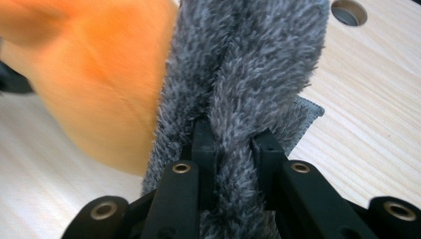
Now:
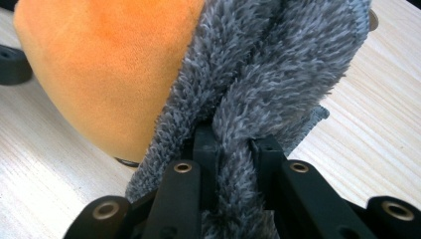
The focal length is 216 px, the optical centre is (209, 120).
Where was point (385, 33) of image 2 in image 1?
[375, 27]
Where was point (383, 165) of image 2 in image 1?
[369, 153]
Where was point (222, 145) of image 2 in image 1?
moved
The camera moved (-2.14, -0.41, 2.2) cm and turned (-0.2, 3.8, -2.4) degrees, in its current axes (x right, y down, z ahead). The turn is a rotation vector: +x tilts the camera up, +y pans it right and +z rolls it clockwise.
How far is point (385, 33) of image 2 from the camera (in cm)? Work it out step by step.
Same point in image 1: (375, 27)
Lens distortion: small
Without the rotation = (375, 27) rotated by (0.2, -3.8, 2.4) degrees = (357, 37)
Parallax in x = 357 - 385 = -28 px
Pixels from centre = 357 - 209 = 148 px
Depth = (focal length * move right - pixels from centre * move ahead) / parallax = (216 * (-2.14) - 148 * 2.2) / (-28) = (-462.24 - 325.6) / (-28) = -787.84 / (-28) = 28.1 cm
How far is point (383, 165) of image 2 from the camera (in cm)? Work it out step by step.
Same point in image 1: (369, 153)
Lens distortion: small
Without the rotation = (369, 153) rotated by (0.2, -3.8, 2.4) degrees = (346, 157)
Parallax in x = 346 - 383 = -37 px
Pixels from centre = 346 - 209 = 137 px
Depth = (focal length * move right - pixels from centre * move ahead) / parallax = (216 * (-2.14) - 137 * 2.2) / (-37) = (-462.24 - 301.4) / (-37) = -763.64 / (-37) = 20.6 cm
